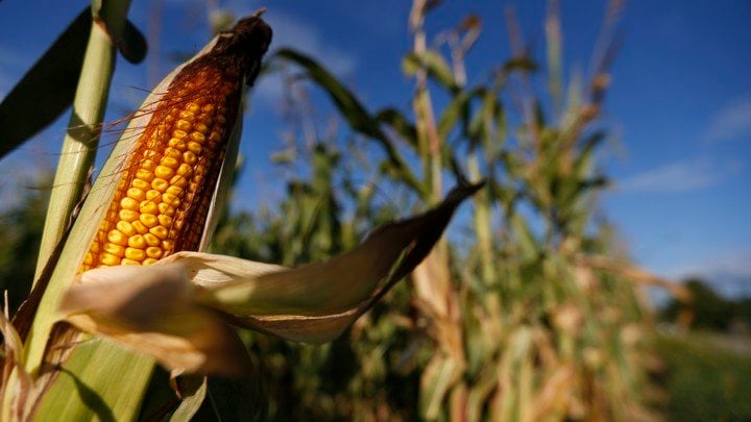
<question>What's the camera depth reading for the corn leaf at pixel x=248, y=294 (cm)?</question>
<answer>around 20.8 cm</answer>
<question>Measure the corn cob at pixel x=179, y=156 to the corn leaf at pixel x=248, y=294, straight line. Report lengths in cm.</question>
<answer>around 10.4 cm</answer>
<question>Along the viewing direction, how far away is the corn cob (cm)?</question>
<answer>around 27.1 cm</answer>
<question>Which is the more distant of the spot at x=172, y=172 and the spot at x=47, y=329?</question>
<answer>the spot at x=172, y=172</answer>
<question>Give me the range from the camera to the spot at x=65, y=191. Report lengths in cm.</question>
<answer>around 26.2 cm</answer>
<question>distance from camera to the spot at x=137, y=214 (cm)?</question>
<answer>around 26.3 cm</answer>
